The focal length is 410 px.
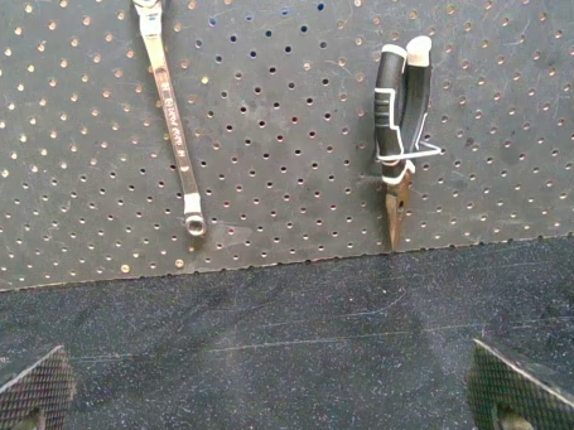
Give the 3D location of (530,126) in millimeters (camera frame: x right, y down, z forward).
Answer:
(191, -70, 336)

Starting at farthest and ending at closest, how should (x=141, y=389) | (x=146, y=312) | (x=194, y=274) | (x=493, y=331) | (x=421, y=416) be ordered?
1. (x=194, y=274)
2. (x=146, y=312)
3. (x=493, y=331)
4. (x=141, y=389)
5. (x=421, y=416)

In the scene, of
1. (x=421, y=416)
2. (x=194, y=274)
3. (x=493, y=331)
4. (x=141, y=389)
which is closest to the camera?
(x=421, y=416)

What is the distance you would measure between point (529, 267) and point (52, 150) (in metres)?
0.403

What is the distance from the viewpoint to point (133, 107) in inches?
12.23

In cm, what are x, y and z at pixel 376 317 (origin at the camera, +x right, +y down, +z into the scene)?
(6.7, 7.7, 31.3)

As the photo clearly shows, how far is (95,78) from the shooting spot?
30.0 cm

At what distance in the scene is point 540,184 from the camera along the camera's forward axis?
35.8 centimetres

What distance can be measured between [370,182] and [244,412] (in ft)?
0.666

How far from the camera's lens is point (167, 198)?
0.344 m

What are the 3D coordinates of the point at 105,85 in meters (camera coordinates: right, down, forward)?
(-0.139, -0.099, 0.302)

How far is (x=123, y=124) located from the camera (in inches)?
12.42

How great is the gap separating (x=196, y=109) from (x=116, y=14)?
8.5 centimetres

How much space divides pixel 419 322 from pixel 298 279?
0.104 meters

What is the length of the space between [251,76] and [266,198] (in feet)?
0.329

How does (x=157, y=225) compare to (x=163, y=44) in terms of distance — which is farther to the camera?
(x=157, y=225)

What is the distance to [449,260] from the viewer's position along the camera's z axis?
36.5cm

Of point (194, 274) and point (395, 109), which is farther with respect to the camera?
point (194, 274)

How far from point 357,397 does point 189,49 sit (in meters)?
0.264

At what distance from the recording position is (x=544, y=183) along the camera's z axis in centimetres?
35.8

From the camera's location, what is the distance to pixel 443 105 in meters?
0.325

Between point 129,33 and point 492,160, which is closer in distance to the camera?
point 129,33

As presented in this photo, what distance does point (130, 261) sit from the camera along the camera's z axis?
36.9cm
